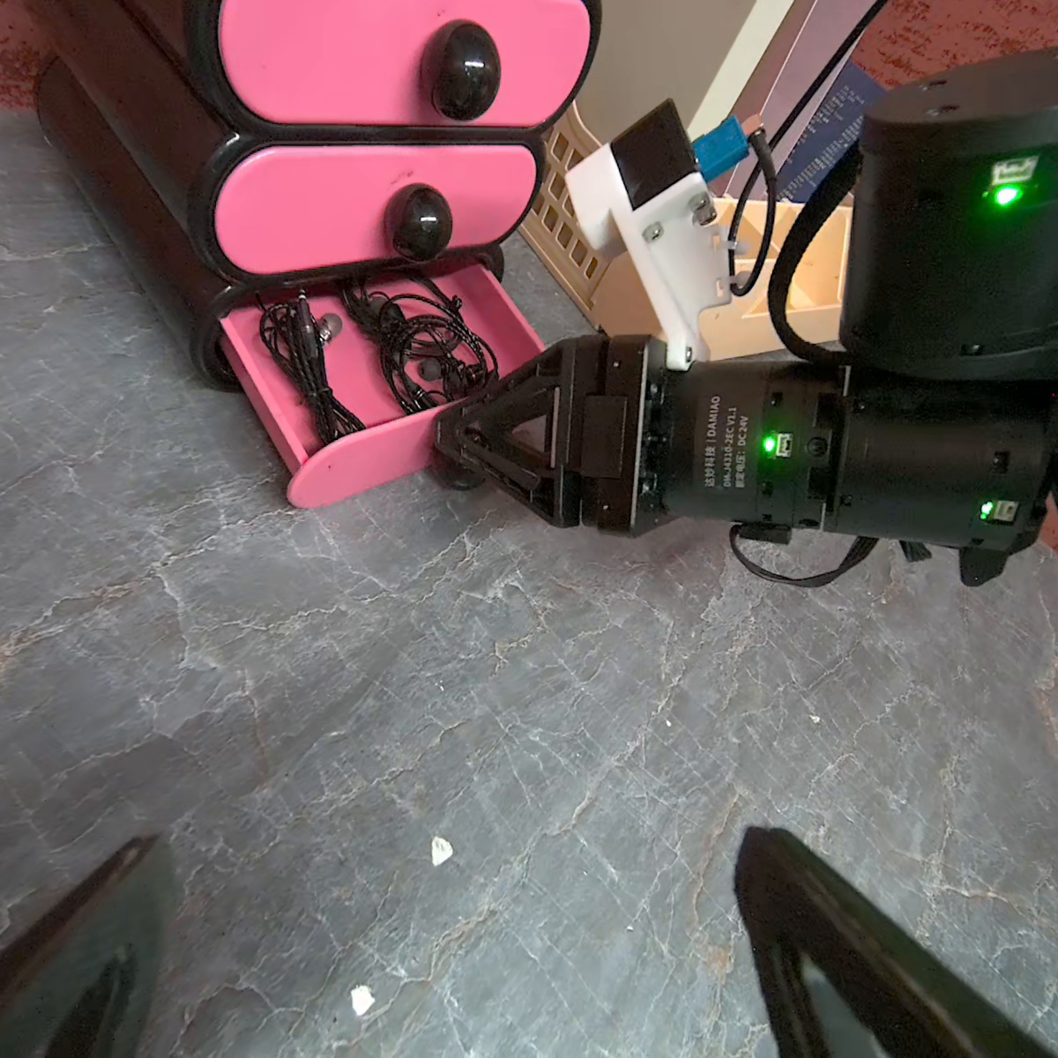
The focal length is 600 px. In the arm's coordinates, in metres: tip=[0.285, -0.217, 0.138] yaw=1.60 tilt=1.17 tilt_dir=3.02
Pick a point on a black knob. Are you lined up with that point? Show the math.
Black knob: at (461, 56)
Spot straight below the gripper: (325, 948)
Offset right in the image ≈ -0.010 m (measured parallel to the ground, though from here the point appears right of the landing spot)
Offset up in the image ≈ 0.242 m
Image right, in the arm's axes = (cos(yaw), sin(yaw)) = (cos(1.60), sin(1.60)) = (-0.029, 1.000)
Image up, in the arm's axes = (-sin(yaw), cos(yaw)) = (-1.000, -0.029)
Move = offset right * image right + offset up * image up = -0.010 * (-0.029, 1.000) + 0.242 * (-1.000, -0.029) = (-0.242, -0.017) m
Goal = tip + move = (0.285, -0.217) + (-0.242, -0.017) = (0.043, -0.234) m
Length of the move = sqrt((-0.242)^2 + (-0.017)^2) = 0.243 m
Lined up (within 0.02 m)? 0.243 >= 0.02, so no
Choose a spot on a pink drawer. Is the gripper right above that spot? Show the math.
Pink drawer: at (302, 200)
Spot straight below the gripper: (325, 948)
Offset right in the image ≈ -0.056 m
Offset up in the image ≈ 0.226 m
Image right, in the arm's axes = (cos(yaw), sin(yaw)) = (cos(1.60), sin(1.60)) = (-0.029, 1.000)
Image up, in the arm's axes = (-sin(yaw), cos(yaw)) = (-1.000, -0.029)
Move = offset right * image right + offset up * image up = -0.056 * (-0.029, 1.000) + 0.226 * (-1.000, -0.029) = (-0.224, -0.063) m
Goal = tip + move = (0.285, -0.217) + (-0.224, -0.063) = (0.061, -0.280) m
Length of the move = sqrt((-0.224)^2 + (-0.063)^2) = 0.233 m
Lined up (within 0.02 m)? 0.233 >= 0.02, so no
